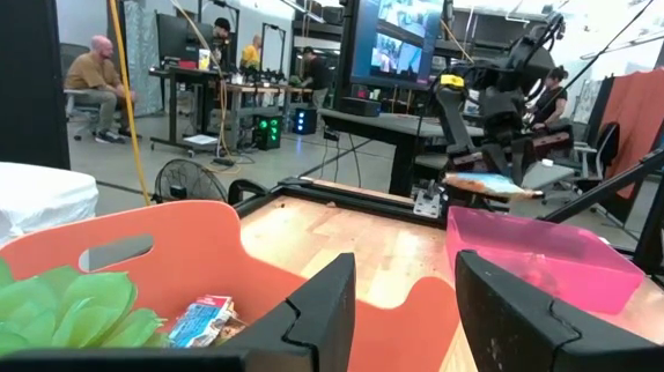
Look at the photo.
The separation between the fingertips and the orange bin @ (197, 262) measures 31.5 cm.
